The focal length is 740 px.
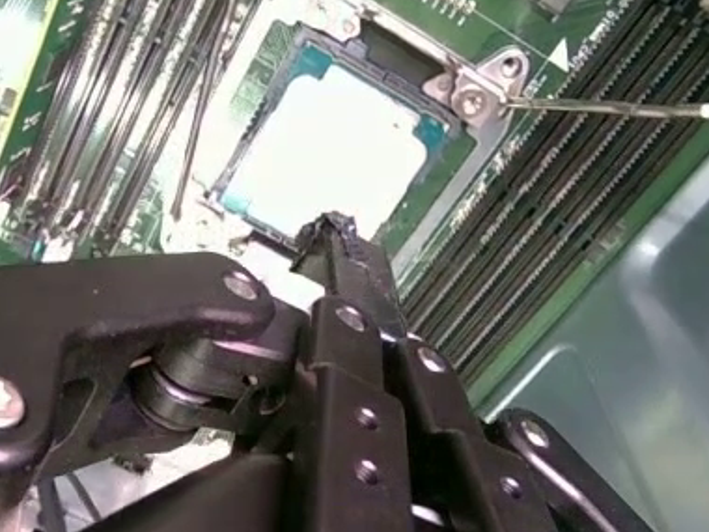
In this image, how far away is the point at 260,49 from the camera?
20.2 centimetres

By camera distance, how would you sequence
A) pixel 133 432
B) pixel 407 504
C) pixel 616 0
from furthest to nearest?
pixel 616 0
pixel 133 432
pixel 407 504

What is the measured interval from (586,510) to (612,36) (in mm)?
138

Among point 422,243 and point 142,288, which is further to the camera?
point 422,243

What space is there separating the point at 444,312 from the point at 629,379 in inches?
2.33

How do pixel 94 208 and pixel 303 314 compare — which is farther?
pixel 94 208

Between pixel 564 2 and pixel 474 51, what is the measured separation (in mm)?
24

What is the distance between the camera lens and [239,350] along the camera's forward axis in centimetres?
11.0

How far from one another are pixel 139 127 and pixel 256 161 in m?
0.04

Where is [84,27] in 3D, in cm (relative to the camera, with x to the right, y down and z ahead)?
(-7.1, -6.3, 19.4)

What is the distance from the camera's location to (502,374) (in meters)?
0.25

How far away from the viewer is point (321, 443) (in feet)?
0.28

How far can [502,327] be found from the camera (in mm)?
244

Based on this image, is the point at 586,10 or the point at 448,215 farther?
the point at 448,215

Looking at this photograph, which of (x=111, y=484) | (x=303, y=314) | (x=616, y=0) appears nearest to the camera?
(x=303, y=314)

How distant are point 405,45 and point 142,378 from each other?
12.9cm

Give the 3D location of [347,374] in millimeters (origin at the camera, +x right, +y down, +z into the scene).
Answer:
(-1, 15, 104)

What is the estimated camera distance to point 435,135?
21.1 centimetres

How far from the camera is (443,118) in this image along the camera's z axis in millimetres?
210

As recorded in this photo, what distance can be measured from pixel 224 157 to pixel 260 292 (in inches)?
4.11

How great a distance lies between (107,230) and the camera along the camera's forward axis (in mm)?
223

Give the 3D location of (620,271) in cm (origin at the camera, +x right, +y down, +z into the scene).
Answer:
(8.0, 0.2, 23.3)

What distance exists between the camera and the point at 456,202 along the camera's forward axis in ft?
0.73
